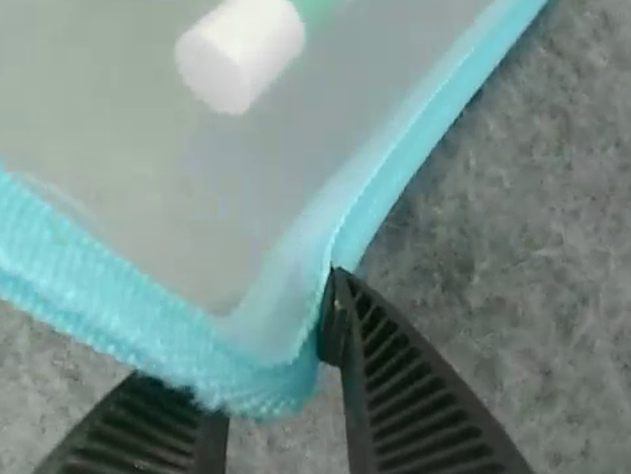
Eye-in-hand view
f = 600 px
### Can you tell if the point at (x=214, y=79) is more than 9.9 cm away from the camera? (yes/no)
yes

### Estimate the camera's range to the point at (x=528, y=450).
18.6 cm, roughly.

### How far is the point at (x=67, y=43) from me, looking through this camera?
The depth is 15.2 cm.

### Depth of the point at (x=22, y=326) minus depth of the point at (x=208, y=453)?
About 7.5 cm.

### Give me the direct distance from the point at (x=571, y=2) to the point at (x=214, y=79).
Looks like 11.9 cm.

